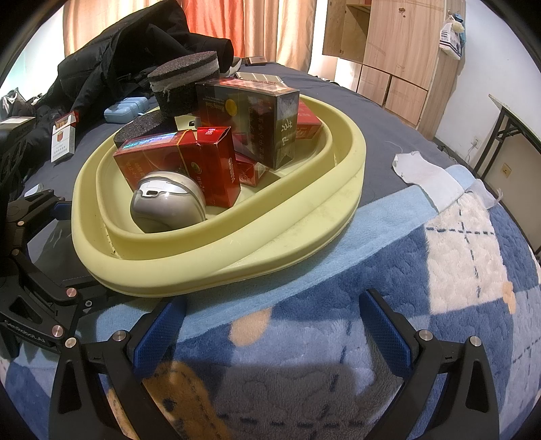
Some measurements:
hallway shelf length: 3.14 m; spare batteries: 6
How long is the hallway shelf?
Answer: 3.14 m
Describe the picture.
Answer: An open black gripper with blue pads reaches over a blue patterned cloth, near a pale yellow basin holding small boxes and a round silvery object, with curtains and a wooden cabinet behind.
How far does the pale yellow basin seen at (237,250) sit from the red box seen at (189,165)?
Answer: The distance separating the red box seen at (189,165) and the pale yellow basin seen at (237,250) is roughly 6.6 cm.
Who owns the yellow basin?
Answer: I can't tell from the photo who owns it.
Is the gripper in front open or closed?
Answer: The gripper is open, with its two fingers spread apart.
